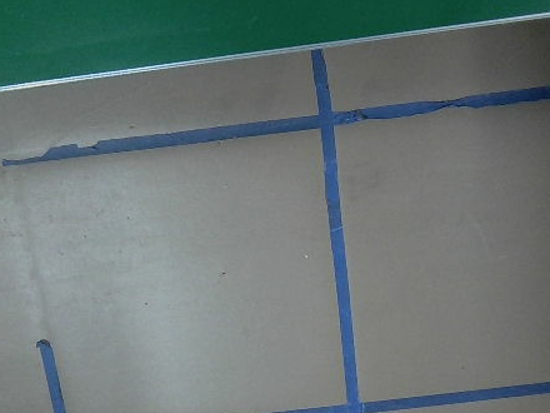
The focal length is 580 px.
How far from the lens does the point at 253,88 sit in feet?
1.42

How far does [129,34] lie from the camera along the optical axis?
362 millimetres

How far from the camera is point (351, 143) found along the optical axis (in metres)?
0.44

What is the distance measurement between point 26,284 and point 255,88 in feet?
0.77

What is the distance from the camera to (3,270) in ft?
1.50

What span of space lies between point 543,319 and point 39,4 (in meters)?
0.43

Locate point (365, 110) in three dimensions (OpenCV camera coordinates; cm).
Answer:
(6.7, -7.1, 43.5)

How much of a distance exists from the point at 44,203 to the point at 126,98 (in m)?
0.10

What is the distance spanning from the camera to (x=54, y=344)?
0.47 meters

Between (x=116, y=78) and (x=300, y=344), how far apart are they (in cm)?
24.9

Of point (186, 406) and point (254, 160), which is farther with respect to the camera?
point (186, 406)

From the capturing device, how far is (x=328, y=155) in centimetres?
44.1

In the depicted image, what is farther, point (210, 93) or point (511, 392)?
point (511, 392)

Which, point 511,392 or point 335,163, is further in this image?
point 511,392

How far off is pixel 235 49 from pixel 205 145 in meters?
0.10

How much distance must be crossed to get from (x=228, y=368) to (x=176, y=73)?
0.23 m

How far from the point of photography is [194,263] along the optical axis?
1.496ft

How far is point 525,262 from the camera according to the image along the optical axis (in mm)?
454

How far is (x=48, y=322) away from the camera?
464mm

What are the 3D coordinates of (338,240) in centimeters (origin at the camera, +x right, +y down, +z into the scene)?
(4.9, 2.7, 45.2)

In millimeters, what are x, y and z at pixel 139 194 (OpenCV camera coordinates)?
(-103, -9, 447)
